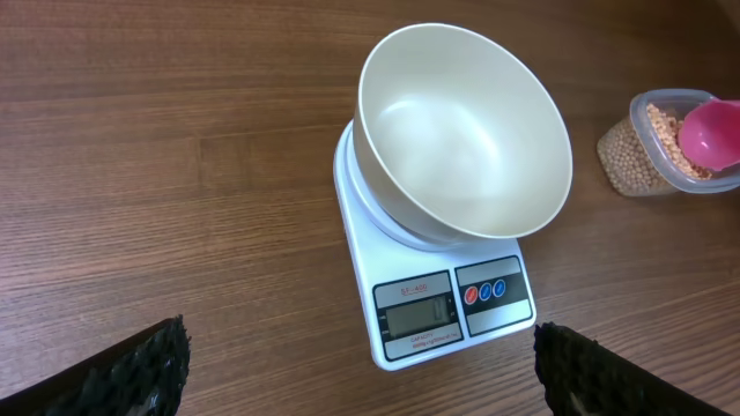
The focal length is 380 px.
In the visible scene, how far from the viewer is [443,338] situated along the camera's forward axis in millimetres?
283

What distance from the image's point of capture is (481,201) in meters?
0.312

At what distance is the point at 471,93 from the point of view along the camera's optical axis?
32.1cm

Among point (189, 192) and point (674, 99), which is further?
point (674, 99)

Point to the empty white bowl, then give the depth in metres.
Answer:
(464,151), 0.328 metres

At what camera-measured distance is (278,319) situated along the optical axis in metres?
0.267

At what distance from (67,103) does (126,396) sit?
291mm

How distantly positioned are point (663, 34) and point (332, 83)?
59.5 cm

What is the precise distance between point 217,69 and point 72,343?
231 mm

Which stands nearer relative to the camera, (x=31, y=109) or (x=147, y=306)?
(x=147, y=306)

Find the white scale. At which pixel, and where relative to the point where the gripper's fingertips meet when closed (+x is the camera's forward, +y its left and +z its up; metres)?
(445, 310), offset (0.194, -0.059, -0.044)

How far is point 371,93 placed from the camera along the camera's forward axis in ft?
0.895

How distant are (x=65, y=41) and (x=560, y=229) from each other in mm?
468

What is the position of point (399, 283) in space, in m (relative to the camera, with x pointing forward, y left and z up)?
(0.281, -0.021, -0.056)

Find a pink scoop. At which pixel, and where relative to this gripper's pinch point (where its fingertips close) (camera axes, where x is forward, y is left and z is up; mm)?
(711, 133), offset (277, -343, 110)

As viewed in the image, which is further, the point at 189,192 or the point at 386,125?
the point at 386,125

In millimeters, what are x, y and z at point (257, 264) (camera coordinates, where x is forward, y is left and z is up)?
(276, 84, -40)

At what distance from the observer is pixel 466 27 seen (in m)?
0.450

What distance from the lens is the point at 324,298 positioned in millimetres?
282

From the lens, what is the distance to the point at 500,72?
302 millimetres
